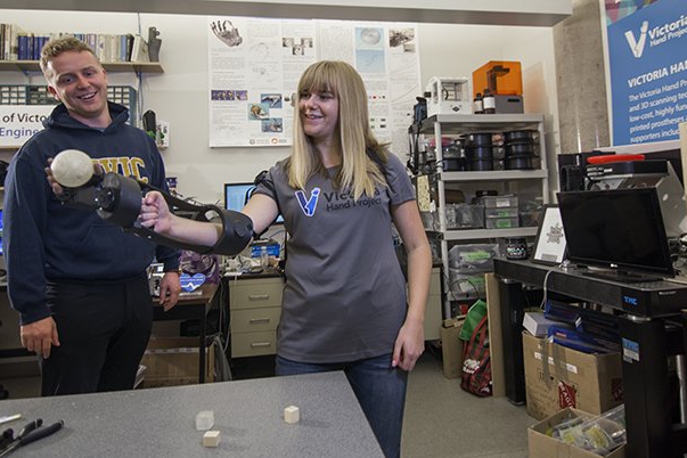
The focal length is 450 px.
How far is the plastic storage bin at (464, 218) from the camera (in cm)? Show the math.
Endpoints: (445, 216), (483, 215)
Actual span ~ 28.3 cm
Span in pixels = sqrt((483 - 445)**2 + (216 - 215)**2) = 38 px
Depth = focal length * actual span / span in pixels = 450 * 28.3 / 38 = 335.1 cm
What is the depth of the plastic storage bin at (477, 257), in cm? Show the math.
Endpoints: (448, 255), (499, 255)
Actual span ~ 36.5 cm
Span in pixels = 499 - 448 = 51 px
Depth = focal length * actual span / span in pixels = 450 * 36.5 / 51 = 322.1 cm
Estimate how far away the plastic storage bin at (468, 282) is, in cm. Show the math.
Endpoints: (448, 271), (490, 271)
Actual span ~ 29.6 cm
Span in pixels = 490 - 448 = 42 px
Depth = focal length * actual span / span in pixels = 450 * 29.6 / 42 = 317.1 cm
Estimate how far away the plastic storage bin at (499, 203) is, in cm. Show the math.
Endpoints: (479, 202), (518, 201)
Actual span ~ 28.1 cm
Span in pixels = sqrt((518 - 479)**2 + (202 - 201)**2) = 39 px
Depth = focal length * actual span / span in pixels = 450 * 28.1 / 39 = 324.2 cm
